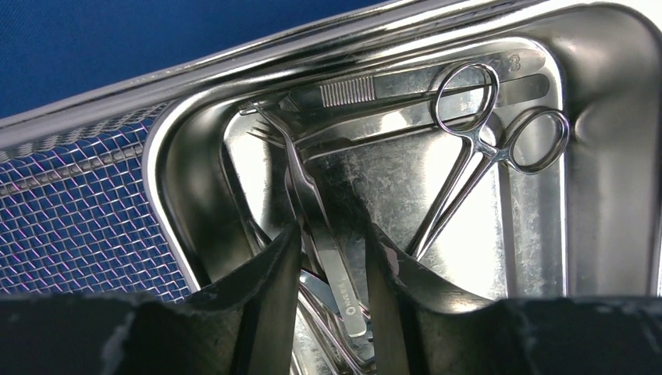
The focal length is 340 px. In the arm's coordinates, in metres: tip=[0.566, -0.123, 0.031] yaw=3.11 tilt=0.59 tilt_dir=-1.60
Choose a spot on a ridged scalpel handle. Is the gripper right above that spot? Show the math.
Ridged scalpel handle: pixel (367, 91)
Where the gripper would land: (331, 229)
Offset right in the image ≈ 0.014 m
Offset up in the image ≈ 0.059 m
Image right, in the arm's axes = (cos(yaw), sin(yaw)) = (cos(3.11), sin(3.11)) = (-1.000, 0.032)
Image up, in the arm's axes = (-sin(yaw), cos(yaw)) = (-0.032, -1.000)
Move = offset right × image right + offset up × image up = 0.014 × (-1.000, 0.032) + 0.059 × (-0.032, -1.000) = (-0.016, -0.059) m
Goal = tip + move = (0.566, -0.123) + (-0.016, -0.059) = (0.550, -0.182) m
Distance to move = √((-0.016)² + (-0.059)²) = 0.061 m
Lined up (within 0.02 m)? 0.061 ≥ 0.02, so no
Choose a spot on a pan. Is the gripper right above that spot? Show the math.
Pan: pixel (601, 180)
Where the gripper would land: (331, 229)
Offset right in the image ≈ 0.107 m
Offset up in the image ≈ 0.025 m
Image right, in the arm's axes = (cos(yaw), sin(yaw)) = (cos(3.11), sin(3.11)) = (-1.000, 0.032)
Image up, in the arm's axes = (-sin(yaw), cos(yaw)) = (-0.032, -1.000)
Move = offset right × image right + offset up × image up = 0.107 × (-1.000, 0.032) + 0.025 × (-0.032, -1.000) = (-0.108, -0.022) m
Goal = tip + move = (0.566, -0.123) + (-0.108, -0.022) = (0.458, -0.145) m
Distance to move = √((-0.108)² + (-0.022)²) = 0.110 m
Lined up (within 0.02 m)? 0.110 ≥ 0.02, so no
